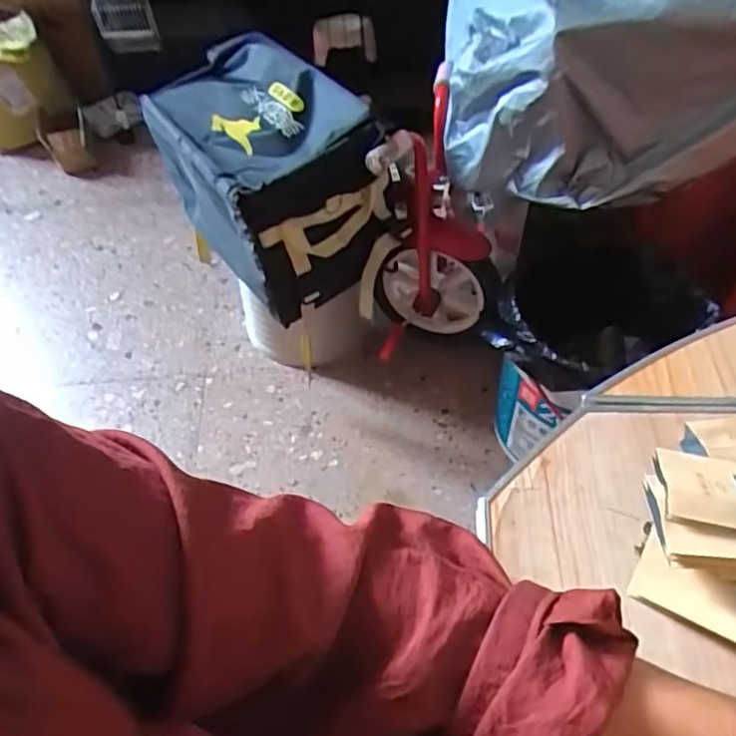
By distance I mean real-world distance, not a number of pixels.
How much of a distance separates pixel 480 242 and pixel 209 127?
0.52 meters

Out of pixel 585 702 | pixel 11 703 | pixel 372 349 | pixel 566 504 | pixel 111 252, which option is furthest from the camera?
pixel 111 252

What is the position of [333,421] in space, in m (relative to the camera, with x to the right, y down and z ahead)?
(-0.069, 0.107, 1.286)

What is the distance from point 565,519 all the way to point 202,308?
1237mm

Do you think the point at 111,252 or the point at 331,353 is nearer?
the point at 331,353

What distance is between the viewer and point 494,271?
1263mm

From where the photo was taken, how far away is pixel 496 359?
127.4cm

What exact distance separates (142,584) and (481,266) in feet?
3.56

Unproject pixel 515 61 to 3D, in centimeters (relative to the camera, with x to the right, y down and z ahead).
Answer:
(20.6, -43.0, 89.7)

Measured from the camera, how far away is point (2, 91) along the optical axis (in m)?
1.79

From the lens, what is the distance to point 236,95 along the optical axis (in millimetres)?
1120

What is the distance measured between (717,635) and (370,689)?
0.606 ft

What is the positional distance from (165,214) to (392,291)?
71.6 centimetres

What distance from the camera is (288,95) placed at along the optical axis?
1067mm

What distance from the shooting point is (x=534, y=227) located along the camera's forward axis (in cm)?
103.2

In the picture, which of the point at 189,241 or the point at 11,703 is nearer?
the point at 11,703

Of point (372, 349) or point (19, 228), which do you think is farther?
point (19, 228)

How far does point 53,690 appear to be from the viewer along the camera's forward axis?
8.85 inches

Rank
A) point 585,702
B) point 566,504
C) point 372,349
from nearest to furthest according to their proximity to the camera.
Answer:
1. point 585,702
2. point 566,504
3. point 372,349

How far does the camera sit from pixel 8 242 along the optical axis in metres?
1.70

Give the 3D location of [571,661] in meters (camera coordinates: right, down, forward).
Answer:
(0.085, 0.122, 0.267)

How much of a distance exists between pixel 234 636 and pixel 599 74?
2.841 feet

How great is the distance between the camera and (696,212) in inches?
39.09
